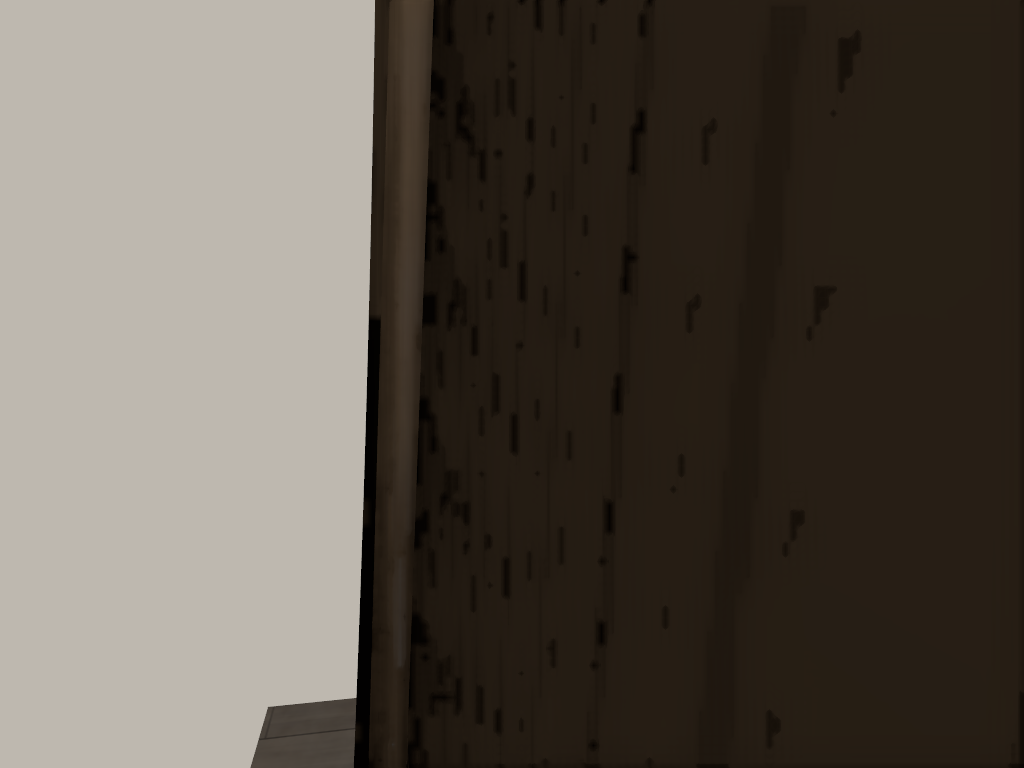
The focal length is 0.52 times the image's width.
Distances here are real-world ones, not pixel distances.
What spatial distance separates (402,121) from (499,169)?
568 mm

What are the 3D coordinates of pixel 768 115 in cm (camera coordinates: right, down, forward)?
(4.1, -4.3, 8.9)

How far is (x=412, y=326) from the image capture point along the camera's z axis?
817 millimetres

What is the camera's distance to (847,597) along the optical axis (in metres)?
0.071

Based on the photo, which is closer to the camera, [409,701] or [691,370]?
[691,370]

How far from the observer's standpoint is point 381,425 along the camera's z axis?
824mm

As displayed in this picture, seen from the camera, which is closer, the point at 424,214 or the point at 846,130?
the point at 846,130

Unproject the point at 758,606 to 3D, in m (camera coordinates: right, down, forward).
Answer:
(0.039, 0.035, 0.088)

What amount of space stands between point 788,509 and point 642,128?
0.095 metres

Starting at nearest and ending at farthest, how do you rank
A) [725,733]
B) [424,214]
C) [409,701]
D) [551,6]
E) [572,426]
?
[725,733]
[572,426]
[551,6]
[424,214]
[409,701]

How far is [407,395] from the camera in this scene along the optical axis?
0.828 metres

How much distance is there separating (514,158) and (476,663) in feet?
0.912

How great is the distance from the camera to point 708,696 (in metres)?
0.100

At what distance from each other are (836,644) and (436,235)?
615 millimetres

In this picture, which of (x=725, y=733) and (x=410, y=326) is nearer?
(x=725, y=733)

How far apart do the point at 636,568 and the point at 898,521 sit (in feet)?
0.235

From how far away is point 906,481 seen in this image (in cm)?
6.4

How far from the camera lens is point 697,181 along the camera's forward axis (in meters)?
0.108

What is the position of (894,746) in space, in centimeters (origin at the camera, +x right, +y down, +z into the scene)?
(4.5, 4.2, 6.4)

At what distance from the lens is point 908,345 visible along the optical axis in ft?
0.210

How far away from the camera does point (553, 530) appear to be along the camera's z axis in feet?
0.622

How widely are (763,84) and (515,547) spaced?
19.6cm

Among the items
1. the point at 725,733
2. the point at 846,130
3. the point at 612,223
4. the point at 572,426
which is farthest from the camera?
the point at 572,426
